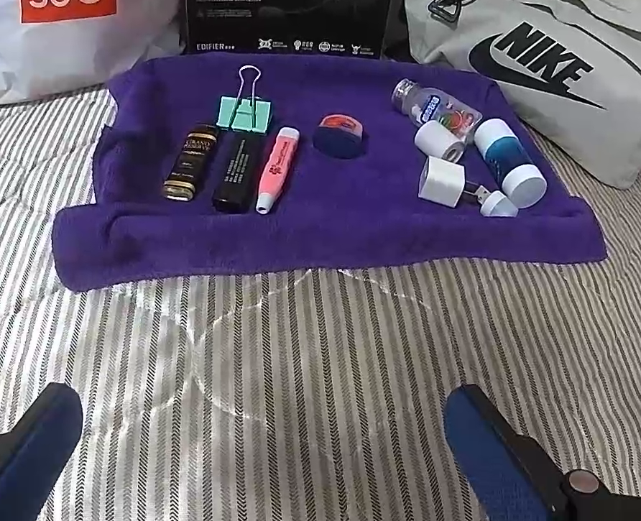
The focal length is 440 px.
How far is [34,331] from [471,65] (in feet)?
1.469

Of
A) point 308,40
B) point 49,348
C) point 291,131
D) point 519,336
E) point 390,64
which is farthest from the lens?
point 308,40

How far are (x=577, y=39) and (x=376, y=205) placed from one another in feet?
0.901

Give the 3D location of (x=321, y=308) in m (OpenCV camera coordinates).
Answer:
(0.001, 0.028, 0.259)

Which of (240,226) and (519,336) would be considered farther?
(519,336)

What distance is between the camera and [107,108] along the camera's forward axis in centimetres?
35.9

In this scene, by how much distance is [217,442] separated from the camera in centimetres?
20.2

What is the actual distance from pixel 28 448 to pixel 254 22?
43.5 centimetres

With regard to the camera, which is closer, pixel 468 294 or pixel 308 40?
pixel 468 294

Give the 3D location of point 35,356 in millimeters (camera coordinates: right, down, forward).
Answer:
(-161, 56, 210)

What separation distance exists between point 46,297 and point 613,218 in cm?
47.7

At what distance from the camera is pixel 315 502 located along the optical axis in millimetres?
189

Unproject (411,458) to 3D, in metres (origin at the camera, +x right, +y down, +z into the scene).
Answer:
(0.049, 0.101, 0.209)

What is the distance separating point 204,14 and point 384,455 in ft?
1.363

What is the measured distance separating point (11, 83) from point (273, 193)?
0.957ft

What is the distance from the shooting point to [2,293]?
0.754 feet

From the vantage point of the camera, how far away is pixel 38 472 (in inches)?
2.88

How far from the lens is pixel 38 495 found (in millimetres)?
71

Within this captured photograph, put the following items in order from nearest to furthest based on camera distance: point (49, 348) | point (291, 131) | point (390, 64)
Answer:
point (49, 348), point (291, 131), point (390, 64)

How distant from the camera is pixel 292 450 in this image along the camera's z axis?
0.670 feet

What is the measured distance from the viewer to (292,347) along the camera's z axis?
0.240 metres

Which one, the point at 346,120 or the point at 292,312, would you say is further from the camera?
the point at 346,120

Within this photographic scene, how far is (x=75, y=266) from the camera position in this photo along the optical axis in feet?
0.754
